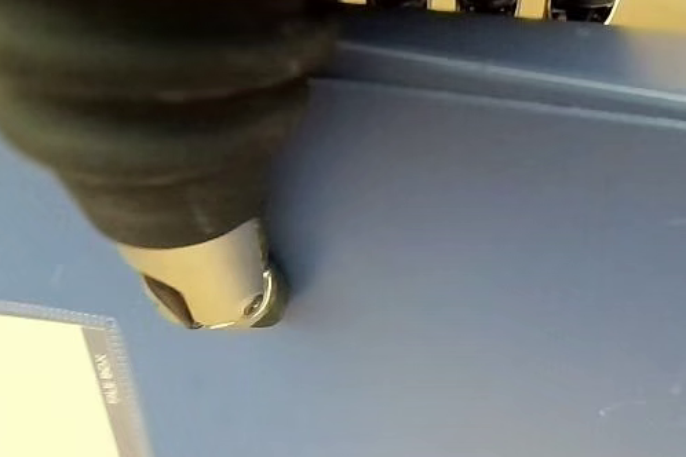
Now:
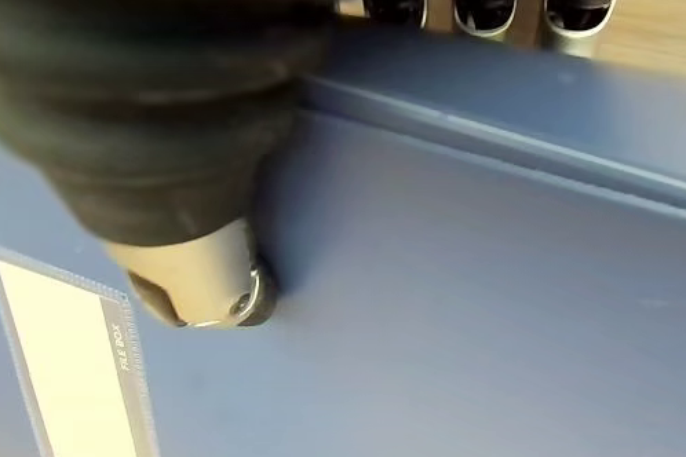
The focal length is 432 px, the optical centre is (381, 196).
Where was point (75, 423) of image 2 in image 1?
hidden
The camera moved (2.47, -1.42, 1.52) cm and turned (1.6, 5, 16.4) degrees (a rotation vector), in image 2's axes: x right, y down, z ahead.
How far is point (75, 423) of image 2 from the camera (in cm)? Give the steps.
In image 1: hidden, so can't triangulate
Depth: about 15.7 cm
